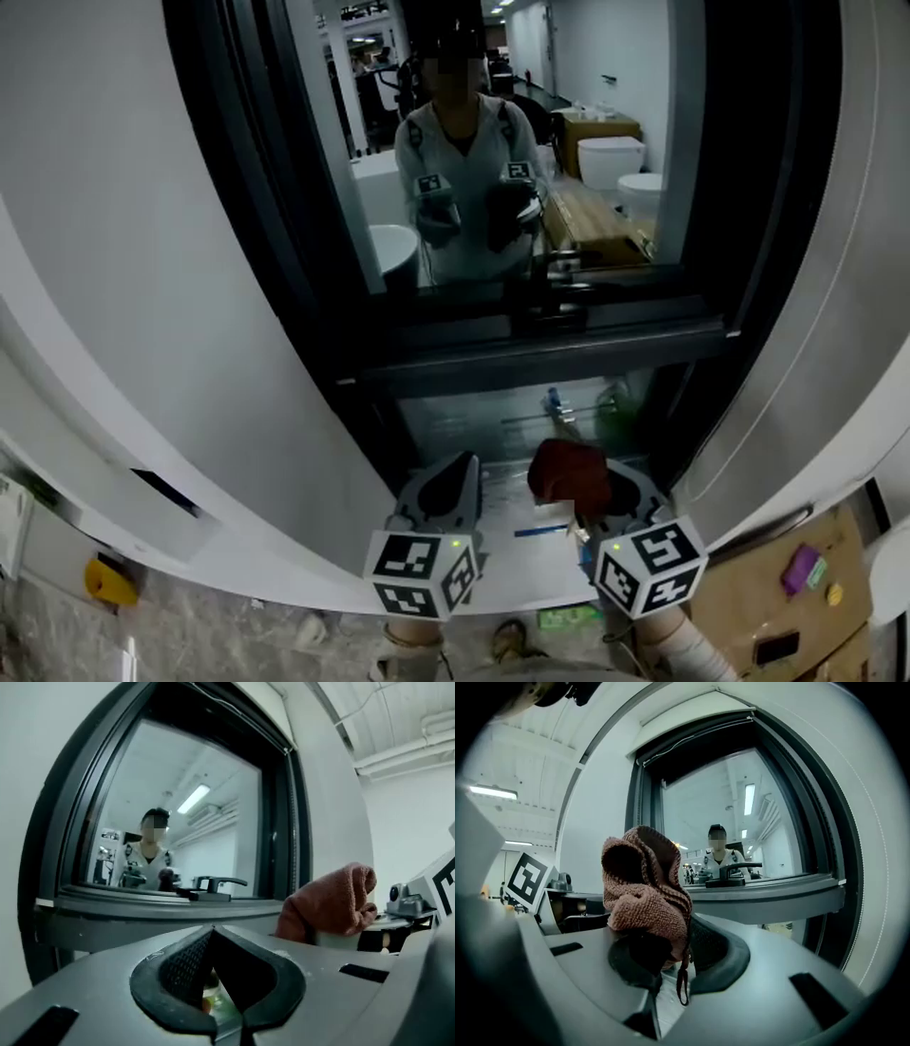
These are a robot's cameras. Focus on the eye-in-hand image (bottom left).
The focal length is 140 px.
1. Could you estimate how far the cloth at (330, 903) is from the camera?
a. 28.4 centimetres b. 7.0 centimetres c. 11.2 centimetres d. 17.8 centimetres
c. 11.2 centimetres
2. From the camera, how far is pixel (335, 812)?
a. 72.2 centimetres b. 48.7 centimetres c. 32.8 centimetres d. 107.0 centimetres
b. 48.7 centimetres
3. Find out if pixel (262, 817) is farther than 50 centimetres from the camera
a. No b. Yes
b. Yes
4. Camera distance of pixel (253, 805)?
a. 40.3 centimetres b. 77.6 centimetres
b. 77.6 centimetres
